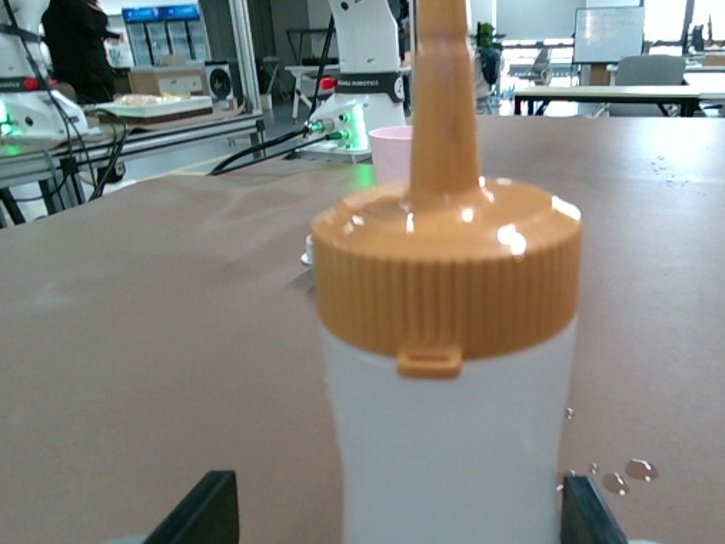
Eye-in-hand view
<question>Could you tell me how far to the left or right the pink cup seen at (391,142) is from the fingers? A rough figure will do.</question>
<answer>3 cm left</answer>
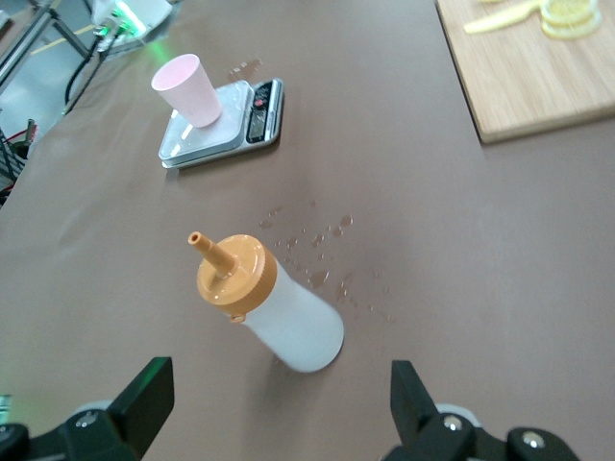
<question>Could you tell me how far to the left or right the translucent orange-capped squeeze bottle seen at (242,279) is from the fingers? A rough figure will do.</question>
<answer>3 cm left</answer>
